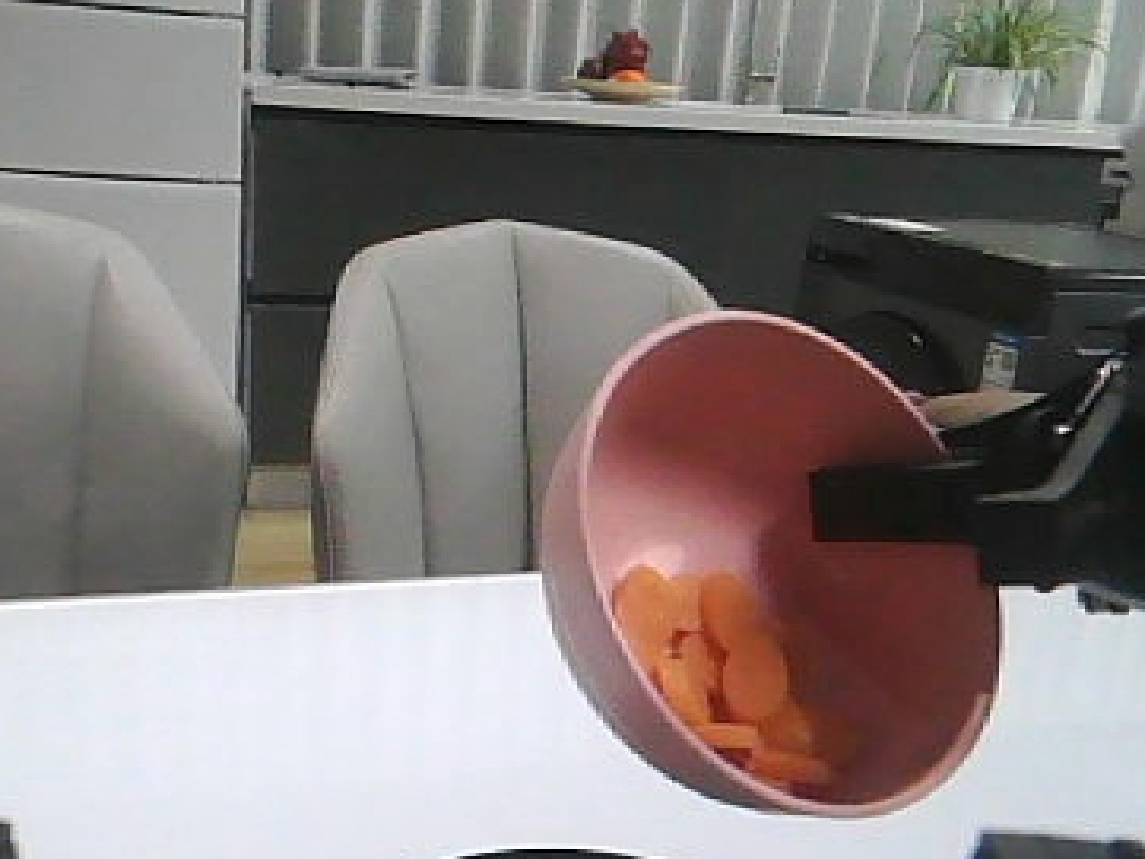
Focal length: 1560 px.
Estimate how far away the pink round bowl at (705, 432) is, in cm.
38.9
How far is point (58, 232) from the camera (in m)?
1.337
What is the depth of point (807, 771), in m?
0.402
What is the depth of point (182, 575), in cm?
129.9
